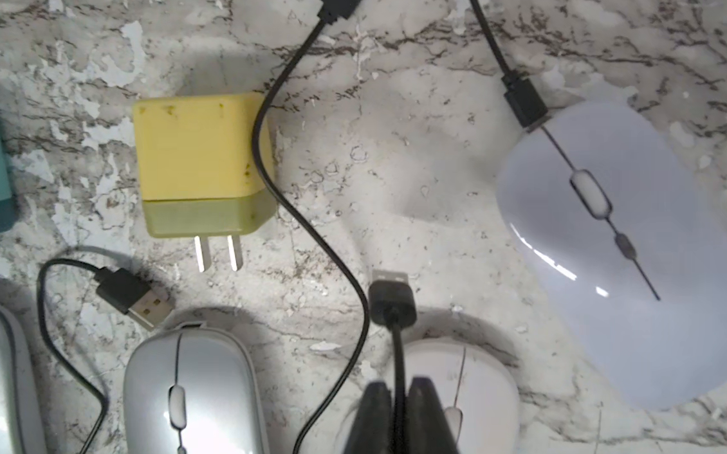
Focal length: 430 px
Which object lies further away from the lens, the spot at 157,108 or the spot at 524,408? The spot at 524,408 is further away.
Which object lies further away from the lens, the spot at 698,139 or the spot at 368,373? The spot at 368,373 is further away.
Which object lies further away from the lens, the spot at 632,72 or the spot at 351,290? The spot at 351,290 is further away.
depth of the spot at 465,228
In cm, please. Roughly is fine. Looks like 17 cm.
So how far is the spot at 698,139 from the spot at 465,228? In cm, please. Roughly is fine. About 9 cm apart.
